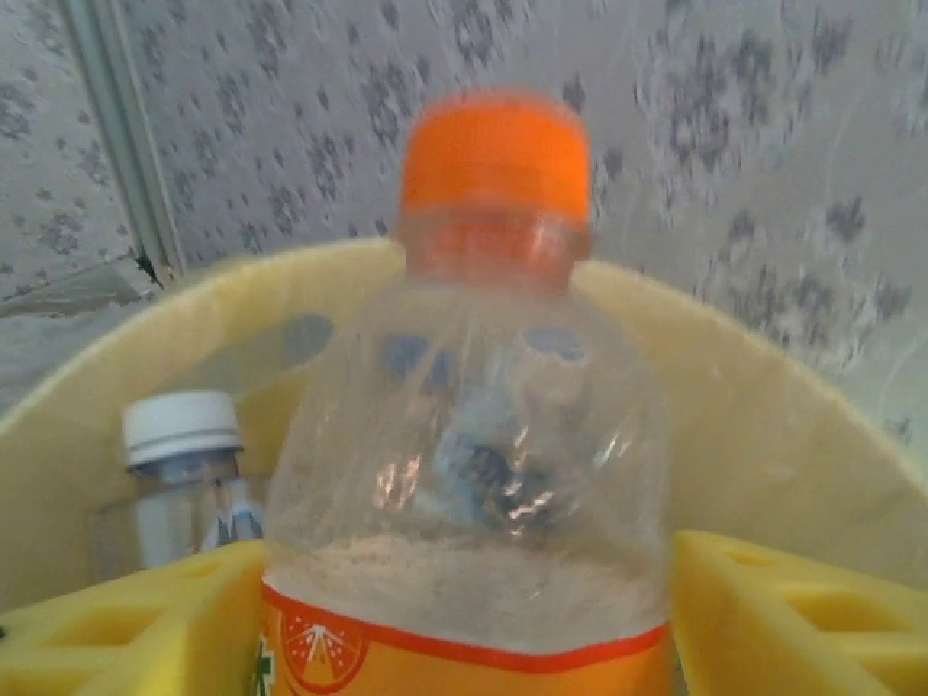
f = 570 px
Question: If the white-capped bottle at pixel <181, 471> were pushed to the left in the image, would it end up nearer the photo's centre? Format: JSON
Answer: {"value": "no"}

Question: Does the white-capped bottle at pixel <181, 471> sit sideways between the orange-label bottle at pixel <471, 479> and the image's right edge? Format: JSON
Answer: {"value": "no"}

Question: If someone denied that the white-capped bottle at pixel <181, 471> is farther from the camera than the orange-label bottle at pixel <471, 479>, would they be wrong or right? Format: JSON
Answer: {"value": "wrong"}

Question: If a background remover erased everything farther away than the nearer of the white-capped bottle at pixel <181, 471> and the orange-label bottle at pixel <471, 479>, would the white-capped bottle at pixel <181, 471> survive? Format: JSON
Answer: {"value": "no"}

